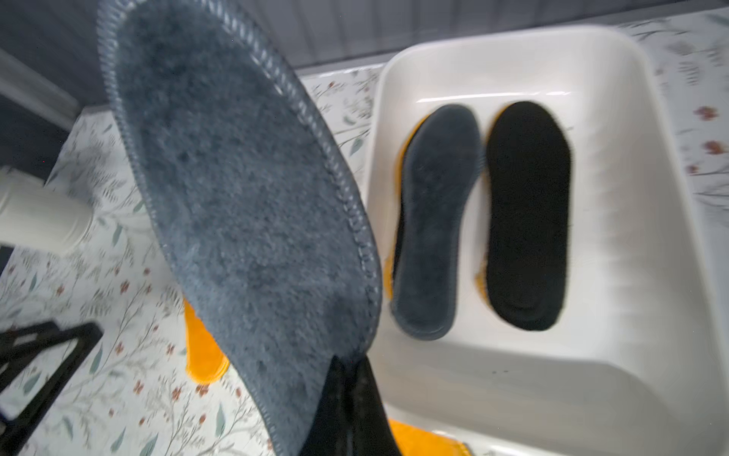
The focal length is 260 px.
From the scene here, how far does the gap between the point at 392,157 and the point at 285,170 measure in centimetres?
25.1

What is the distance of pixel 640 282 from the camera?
0.221 meters

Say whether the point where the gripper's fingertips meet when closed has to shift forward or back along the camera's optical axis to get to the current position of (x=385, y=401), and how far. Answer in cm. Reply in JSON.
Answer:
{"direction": "forward", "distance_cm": 9.7}

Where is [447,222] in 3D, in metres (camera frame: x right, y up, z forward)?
(0.097, 0.001, 0.263)

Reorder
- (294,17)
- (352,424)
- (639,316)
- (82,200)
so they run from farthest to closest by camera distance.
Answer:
(82,200), (294,17), (639,316), (352,424)

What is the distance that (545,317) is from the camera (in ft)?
0.710

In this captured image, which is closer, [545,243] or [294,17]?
[545,243]

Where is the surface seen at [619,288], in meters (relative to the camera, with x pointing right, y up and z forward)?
(0.244, -0.055, 0.234)

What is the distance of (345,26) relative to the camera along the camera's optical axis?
1.274 feet

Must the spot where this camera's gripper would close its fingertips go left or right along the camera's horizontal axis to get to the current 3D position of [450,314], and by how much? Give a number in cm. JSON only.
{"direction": "right", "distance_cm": 9.0}

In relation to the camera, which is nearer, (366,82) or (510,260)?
(510,260)

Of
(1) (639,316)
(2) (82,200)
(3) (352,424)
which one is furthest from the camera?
(2) (82,200)

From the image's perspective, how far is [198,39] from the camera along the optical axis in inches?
2.77

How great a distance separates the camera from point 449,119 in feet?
1.025

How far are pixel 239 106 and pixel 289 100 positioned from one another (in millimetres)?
18

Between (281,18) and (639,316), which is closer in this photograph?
(639,316)

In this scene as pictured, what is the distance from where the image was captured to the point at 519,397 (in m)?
0.226

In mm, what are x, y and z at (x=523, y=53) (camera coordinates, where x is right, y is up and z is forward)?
(183, 170, 274)

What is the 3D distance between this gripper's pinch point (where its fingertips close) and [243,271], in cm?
5.6

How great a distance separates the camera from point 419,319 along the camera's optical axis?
241mm

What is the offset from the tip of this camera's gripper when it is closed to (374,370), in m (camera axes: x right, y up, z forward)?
(0.019, -0.070, 0.131)

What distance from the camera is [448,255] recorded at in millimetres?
252

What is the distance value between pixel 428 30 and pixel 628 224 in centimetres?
34.3

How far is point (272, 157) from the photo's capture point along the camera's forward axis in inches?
3.00

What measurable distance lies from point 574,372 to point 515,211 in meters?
0.140

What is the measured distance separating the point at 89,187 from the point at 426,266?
0.595 metres

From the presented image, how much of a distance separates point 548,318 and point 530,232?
7.1 cm
